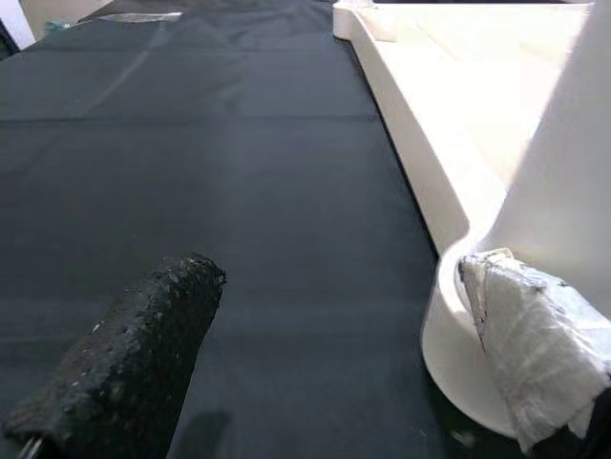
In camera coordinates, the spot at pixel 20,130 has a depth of 32 cm.
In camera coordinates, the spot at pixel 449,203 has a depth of 17 cm.
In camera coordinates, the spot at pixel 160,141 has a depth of 31 cm.
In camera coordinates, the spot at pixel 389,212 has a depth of 24 cm.
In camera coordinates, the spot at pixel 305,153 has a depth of 29 cm.
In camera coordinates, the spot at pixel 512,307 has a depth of 8 cm.
